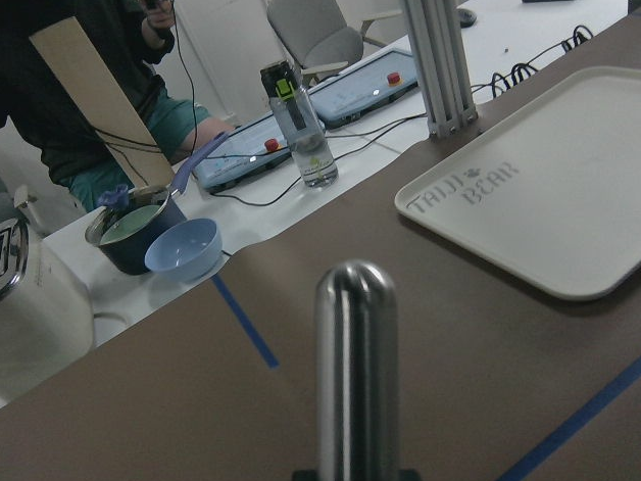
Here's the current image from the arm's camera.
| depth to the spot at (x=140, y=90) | 141.9 cm |
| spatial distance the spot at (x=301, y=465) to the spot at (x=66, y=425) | 27.4 cm |
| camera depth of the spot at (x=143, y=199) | 93.9 cm |
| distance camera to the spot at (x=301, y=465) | 36.8 cm |
